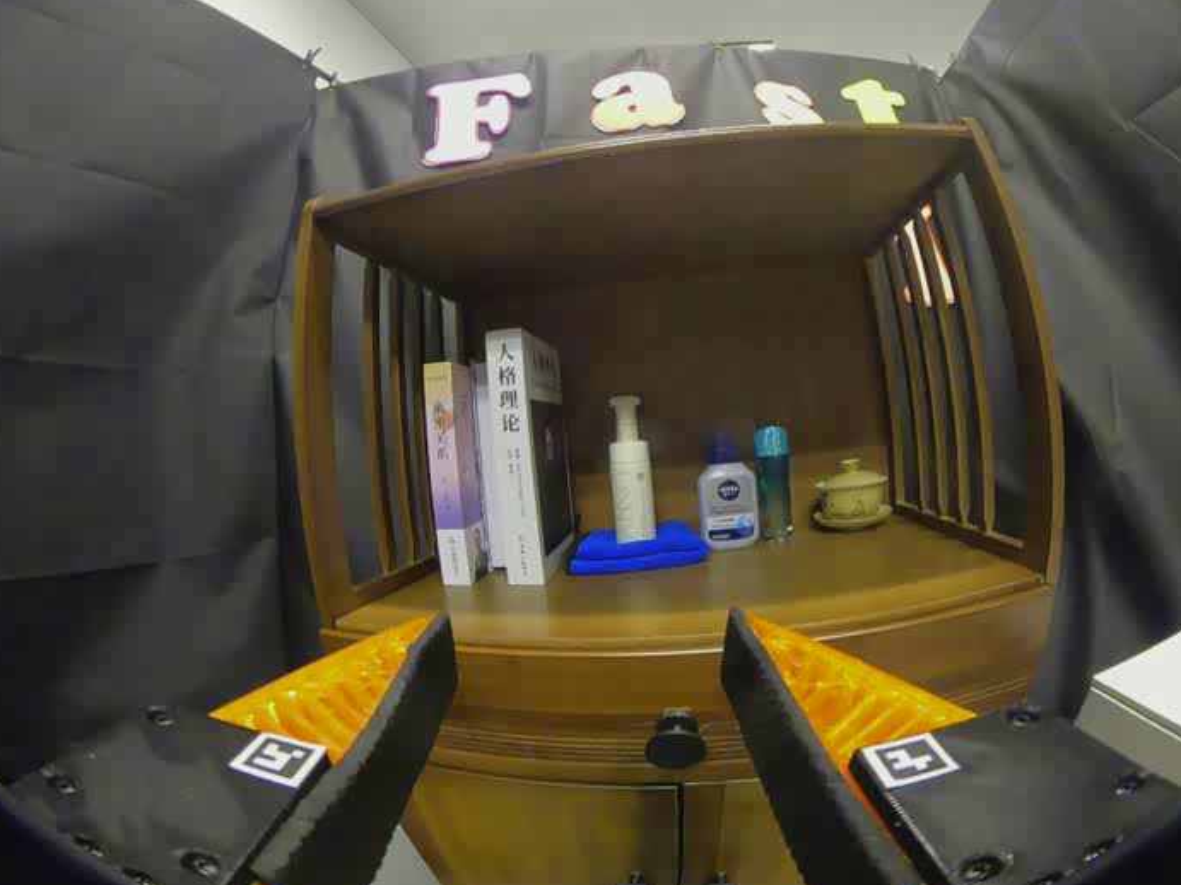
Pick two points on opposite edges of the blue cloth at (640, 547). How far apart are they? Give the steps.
Real size ≈ 12.2 cm
Edges: (575, 556), (704, 540)
Apparent size = √((704 − 575)² + (556 − 540)²) = 130 px
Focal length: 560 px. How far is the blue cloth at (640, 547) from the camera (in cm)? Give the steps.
Depth = focal length × real size ÷ apparent size = 560 × 12.2 ÷ 130 = 52.6 cm
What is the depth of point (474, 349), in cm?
71.3
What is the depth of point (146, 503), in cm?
62.4
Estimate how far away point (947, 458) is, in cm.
47.3
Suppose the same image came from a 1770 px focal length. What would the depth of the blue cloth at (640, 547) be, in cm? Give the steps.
Depth = focal length × real size ÷ apparent size = 1770 × 12.2 ÷ 130 = 166.1 cm
